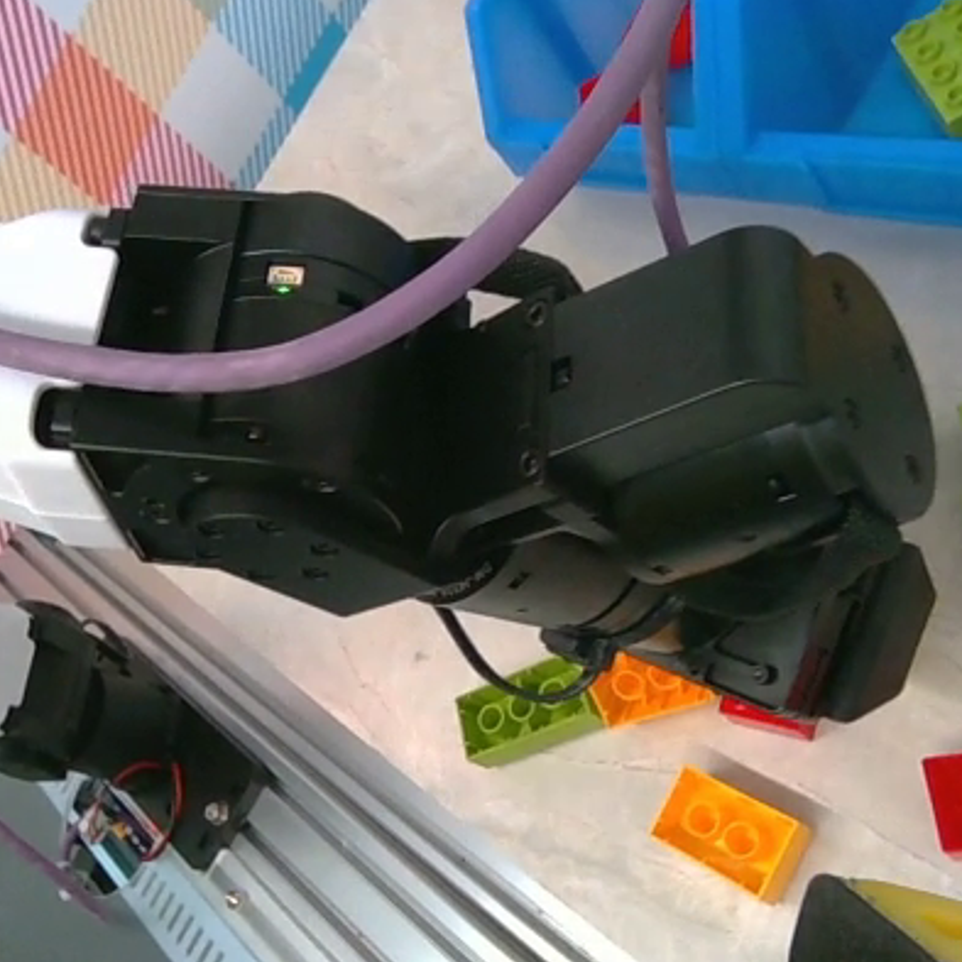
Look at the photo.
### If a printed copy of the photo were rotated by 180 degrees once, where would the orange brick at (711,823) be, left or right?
Left.

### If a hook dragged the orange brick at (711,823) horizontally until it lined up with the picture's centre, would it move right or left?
Left.

